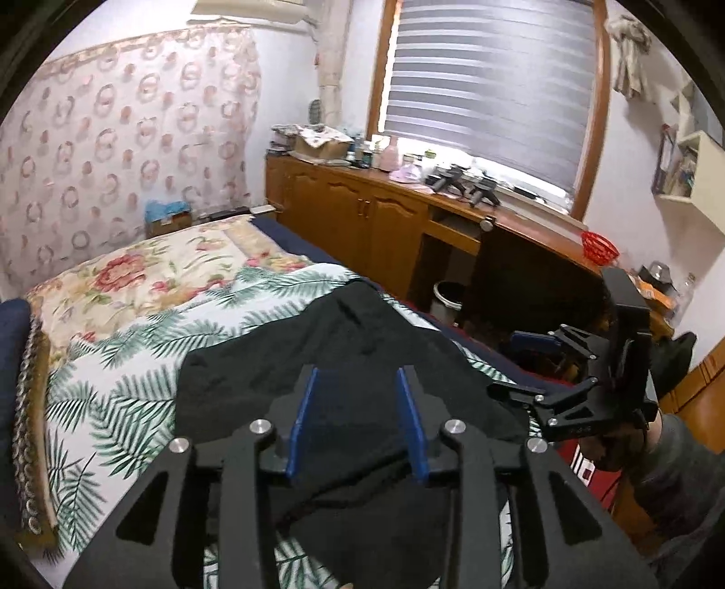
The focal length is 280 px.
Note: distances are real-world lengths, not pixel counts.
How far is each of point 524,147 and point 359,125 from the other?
1139 millimetres

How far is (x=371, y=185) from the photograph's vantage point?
4.495ft

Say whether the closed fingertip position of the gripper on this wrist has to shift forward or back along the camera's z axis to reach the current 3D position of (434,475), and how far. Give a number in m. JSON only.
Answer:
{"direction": "back", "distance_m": 0.067}

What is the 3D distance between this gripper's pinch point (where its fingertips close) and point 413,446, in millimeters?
56

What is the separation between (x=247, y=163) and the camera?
72.42 inches

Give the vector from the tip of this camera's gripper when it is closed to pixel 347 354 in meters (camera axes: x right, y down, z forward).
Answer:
(-0.015, 0.029, 0.195)

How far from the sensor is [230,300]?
1.289 feet

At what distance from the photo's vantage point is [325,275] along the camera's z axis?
483mm

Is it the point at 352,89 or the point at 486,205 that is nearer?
the point at 486,205

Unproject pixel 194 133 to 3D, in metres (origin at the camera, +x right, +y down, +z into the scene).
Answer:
(-1.134, -1.145, 1.399)

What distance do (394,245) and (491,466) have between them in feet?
4.609

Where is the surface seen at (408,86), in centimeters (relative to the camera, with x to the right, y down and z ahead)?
(31.6, -139.9, 140.1)

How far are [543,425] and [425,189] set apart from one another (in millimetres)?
1315

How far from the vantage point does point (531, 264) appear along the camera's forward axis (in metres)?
0.646

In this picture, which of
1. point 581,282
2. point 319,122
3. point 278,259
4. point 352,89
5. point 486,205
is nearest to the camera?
point 581,282

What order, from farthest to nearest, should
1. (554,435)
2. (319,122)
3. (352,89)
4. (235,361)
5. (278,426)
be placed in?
(319,122)
(352,89)
(235,361)
(554,435)
(278,426)

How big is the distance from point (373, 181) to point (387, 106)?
0.761 metres

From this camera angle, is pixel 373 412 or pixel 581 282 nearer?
pixel 373 412

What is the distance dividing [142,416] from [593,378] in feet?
1.456

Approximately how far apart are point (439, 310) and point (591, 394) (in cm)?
125.6

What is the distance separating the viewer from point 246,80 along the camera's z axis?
1410 millimetres

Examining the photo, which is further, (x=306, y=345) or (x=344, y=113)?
(x=344, y=113)

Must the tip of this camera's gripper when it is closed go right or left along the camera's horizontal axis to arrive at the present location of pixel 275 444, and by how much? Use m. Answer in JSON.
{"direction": "left", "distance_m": 0.025}

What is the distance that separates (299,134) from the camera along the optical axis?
1.594 meters

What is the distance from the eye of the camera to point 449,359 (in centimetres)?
32.7

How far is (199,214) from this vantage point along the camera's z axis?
172.9 centimetres

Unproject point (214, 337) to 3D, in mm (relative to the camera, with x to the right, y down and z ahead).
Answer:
(-191, 48, 328)
